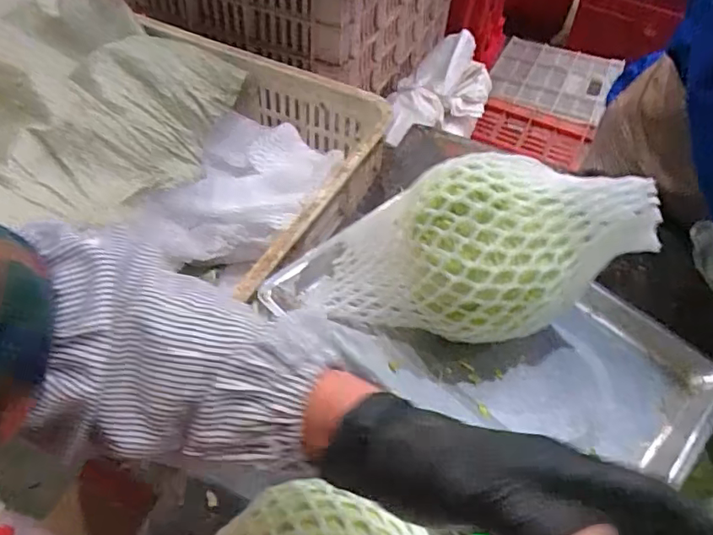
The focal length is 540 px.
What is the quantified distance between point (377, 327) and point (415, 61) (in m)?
0.870

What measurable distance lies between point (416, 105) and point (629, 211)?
714 millimetres

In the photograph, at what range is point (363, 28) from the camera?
840 millimetres

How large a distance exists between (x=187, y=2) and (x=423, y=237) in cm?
68.5

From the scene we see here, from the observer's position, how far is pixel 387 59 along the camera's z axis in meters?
1.014

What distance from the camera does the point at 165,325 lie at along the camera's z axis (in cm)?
29.0

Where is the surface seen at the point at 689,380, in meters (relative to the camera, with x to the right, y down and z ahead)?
(0.276, 0.094, 0.446)

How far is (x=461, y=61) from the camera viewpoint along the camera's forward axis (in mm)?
1101

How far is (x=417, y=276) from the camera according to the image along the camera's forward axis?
41.5 centimetres

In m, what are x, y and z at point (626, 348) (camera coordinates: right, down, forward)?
(0.235, 0.071, 0.470)

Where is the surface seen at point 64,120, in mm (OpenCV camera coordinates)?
(-321, -162, 600)

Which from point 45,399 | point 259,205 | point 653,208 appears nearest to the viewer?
point 45,399

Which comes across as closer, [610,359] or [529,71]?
[610,359]

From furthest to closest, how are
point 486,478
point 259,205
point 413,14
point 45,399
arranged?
1. point 413,14
2. point 259,205
3. point 45,399
4. point 486,478

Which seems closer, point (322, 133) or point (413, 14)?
point (322, 133)

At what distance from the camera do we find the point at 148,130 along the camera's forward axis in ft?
2.269

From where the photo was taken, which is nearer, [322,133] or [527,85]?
[322,133]

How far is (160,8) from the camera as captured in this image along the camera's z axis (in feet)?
2.951

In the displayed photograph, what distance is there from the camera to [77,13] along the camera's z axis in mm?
784

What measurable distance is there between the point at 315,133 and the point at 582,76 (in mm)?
855

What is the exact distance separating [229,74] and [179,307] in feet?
1.821

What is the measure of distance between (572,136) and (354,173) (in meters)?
0.724

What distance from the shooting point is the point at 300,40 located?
0.858 meters
